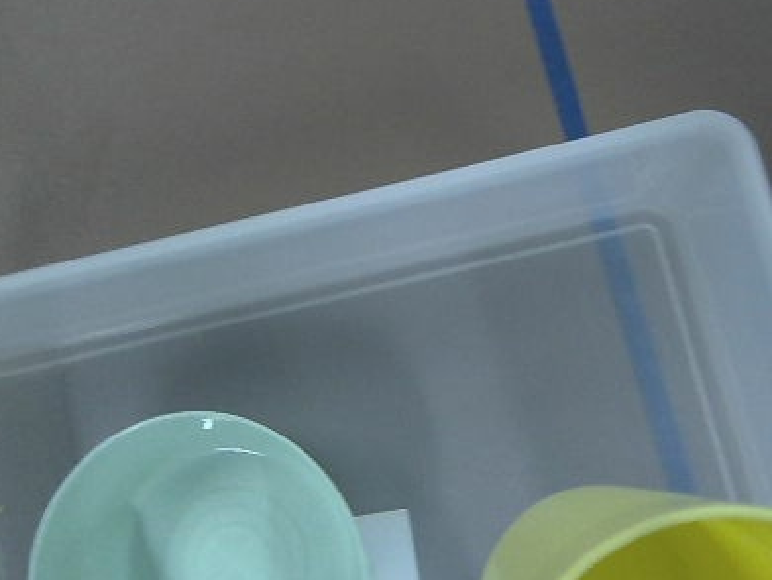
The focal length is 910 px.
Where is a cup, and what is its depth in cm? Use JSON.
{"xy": [197, 565], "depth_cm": 34.0}
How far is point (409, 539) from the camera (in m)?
0.337
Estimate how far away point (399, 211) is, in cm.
27.3
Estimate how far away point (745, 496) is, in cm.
32.7
